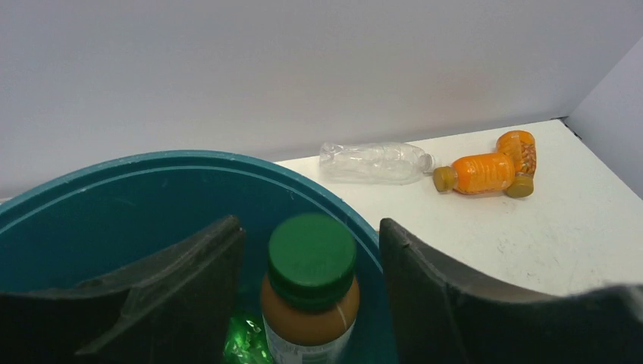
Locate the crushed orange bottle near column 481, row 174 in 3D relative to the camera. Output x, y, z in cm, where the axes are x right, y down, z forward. (26.0, -1.9, 52.5)
